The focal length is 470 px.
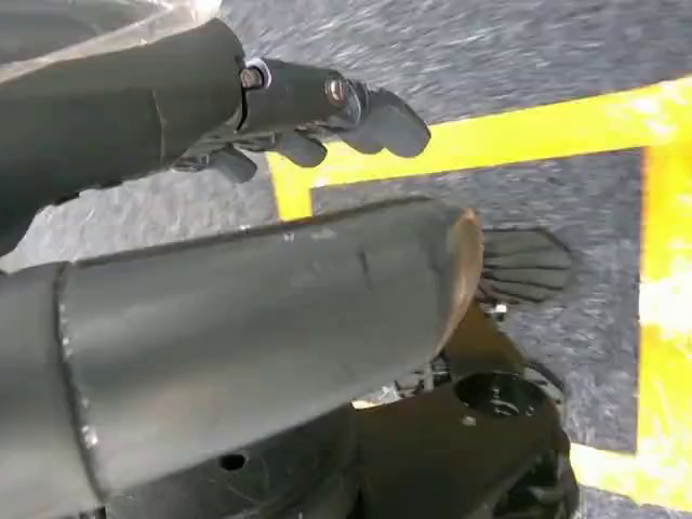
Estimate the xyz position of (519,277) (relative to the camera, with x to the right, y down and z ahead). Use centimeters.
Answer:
(21.4, 2.3, 59.3)

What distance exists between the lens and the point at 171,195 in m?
0.81

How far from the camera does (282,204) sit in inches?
28.33

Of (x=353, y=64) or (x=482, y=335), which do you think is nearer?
(x=482, y=335)

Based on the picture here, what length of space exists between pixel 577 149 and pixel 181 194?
603 millimetres

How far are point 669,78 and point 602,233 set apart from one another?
0.547 feet

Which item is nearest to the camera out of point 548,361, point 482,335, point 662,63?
point 482,335

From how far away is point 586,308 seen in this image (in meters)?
0.58

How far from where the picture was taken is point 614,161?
0.53 meters

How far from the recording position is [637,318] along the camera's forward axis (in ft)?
1.84

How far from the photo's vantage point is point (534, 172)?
1.861 ft

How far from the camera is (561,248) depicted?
22.41 inches

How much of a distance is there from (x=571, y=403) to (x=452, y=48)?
0.47 m

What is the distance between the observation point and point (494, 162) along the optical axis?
0.58 meters

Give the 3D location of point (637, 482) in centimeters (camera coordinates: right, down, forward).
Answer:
(37.2, 28.7, 61.4)

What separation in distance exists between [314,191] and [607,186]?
0.37 meters

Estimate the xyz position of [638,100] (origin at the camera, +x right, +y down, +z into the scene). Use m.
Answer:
(0.302, -0.166, 0.505)

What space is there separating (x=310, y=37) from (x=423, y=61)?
165 mm

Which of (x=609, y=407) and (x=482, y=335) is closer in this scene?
(x=482, y=335)

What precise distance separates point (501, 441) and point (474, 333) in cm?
12.7

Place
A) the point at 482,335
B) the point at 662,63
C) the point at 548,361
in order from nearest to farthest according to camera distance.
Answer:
the point at 482,335
the point at 662,63
the point at 548,361

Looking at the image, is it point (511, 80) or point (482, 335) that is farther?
point (511, 80)

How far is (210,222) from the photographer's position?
787mm
